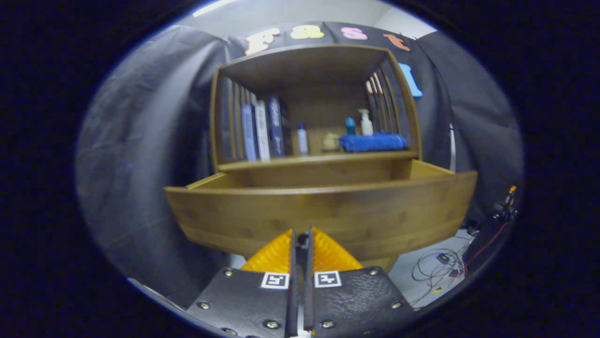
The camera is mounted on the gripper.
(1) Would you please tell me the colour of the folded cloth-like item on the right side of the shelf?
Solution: It is blue.
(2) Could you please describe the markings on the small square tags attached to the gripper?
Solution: The tags have black-and-white blocky patterns, like fiducial markers.
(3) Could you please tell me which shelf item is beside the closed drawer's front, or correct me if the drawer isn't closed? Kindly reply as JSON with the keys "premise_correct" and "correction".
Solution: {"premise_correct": false, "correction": "The wooden drawer is pulled open, not closed."}
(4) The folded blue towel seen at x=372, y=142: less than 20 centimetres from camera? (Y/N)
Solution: N.
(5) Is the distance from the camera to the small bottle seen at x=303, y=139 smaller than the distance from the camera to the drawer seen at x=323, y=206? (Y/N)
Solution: N.
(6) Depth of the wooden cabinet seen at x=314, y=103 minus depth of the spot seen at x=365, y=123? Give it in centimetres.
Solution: 8.2 centimetres.
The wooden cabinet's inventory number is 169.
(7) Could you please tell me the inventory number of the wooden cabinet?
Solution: The wooden cabinet's inventory number is 169.
